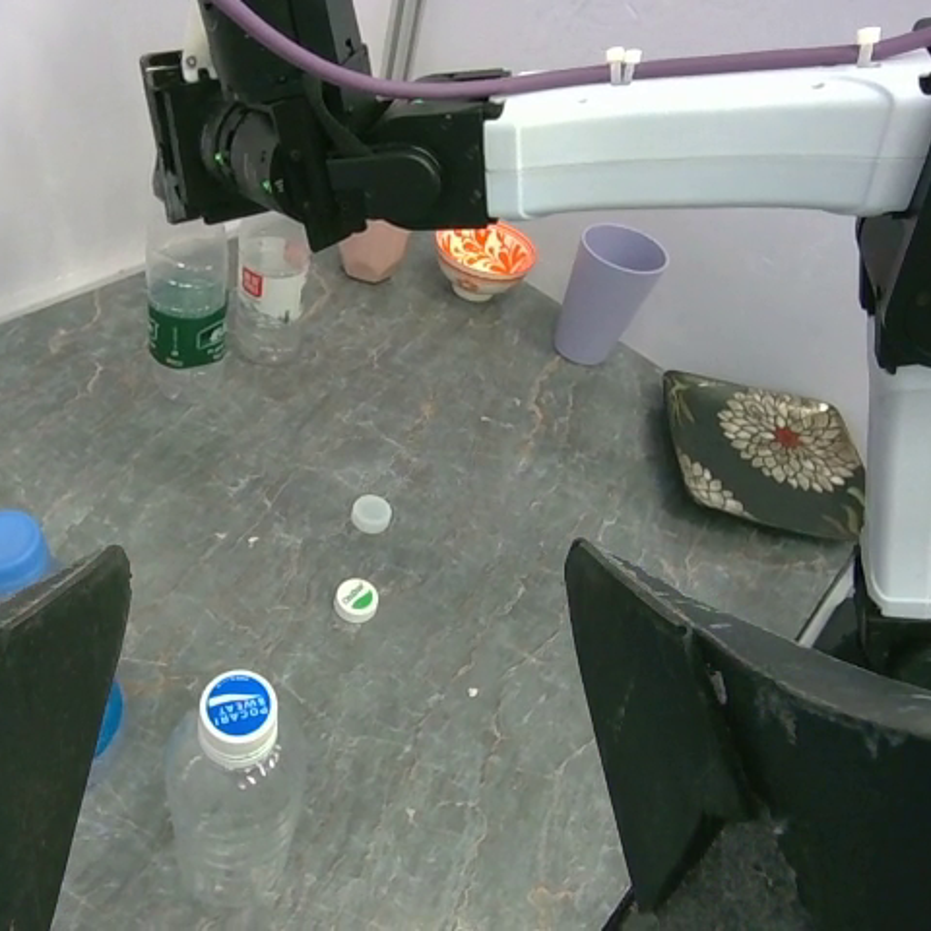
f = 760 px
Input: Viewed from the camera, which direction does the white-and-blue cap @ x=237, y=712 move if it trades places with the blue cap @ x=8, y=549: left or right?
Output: left
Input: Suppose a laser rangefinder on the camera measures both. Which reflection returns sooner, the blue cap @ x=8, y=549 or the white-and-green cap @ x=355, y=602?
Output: the blue cap
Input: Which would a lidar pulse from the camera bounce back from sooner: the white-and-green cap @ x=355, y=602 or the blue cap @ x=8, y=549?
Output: the blue cap
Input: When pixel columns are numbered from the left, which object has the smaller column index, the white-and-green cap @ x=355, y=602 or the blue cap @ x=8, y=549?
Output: the blue cap
